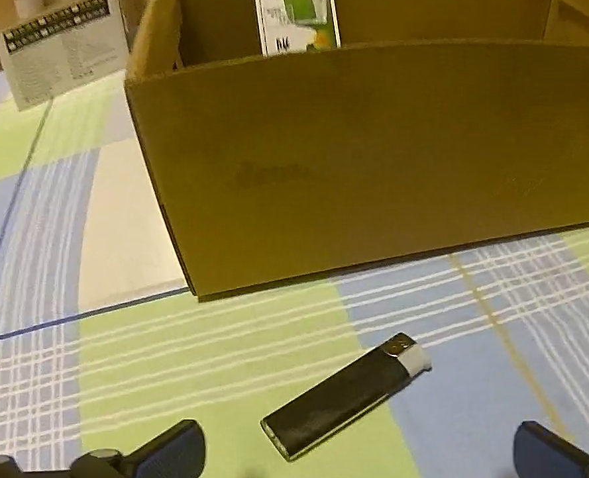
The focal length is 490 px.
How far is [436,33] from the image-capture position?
0.385 meters

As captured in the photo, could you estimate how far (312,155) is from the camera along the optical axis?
0.206 metres

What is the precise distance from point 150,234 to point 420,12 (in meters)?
0.273

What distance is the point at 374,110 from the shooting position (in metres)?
0.194

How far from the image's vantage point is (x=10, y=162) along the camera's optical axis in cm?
38.0

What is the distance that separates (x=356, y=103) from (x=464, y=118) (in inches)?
2.00

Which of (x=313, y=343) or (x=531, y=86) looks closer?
(x=531, y=86)

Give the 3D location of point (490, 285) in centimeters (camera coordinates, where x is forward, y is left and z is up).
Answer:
(25.1, -10.6, -2.4)

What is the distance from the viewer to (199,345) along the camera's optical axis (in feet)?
0.784

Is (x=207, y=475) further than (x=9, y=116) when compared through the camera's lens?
No

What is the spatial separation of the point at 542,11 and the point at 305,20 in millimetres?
225

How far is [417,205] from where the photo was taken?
0.780 feet

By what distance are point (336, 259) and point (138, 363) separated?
0.378 feet

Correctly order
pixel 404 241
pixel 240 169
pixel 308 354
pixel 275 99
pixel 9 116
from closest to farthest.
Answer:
pixel 275 99 < pixel 240 169 < pixel 308 354 < pixel 404 241 < pixel 9 116

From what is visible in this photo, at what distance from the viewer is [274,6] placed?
0.317 m

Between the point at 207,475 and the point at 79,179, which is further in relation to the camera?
the point at 79,179

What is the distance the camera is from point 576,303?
236mm

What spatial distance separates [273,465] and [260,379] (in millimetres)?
44

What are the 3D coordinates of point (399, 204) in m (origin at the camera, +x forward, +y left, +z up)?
(0.235, -0.050, 0.017)

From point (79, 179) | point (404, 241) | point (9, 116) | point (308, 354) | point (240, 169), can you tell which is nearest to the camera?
point (240, 169)

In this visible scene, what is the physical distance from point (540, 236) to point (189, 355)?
0.214m

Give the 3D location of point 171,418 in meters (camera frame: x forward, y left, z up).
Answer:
(0.212, 0.058, -0.080)

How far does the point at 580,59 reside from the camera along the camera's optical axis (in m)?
0.185
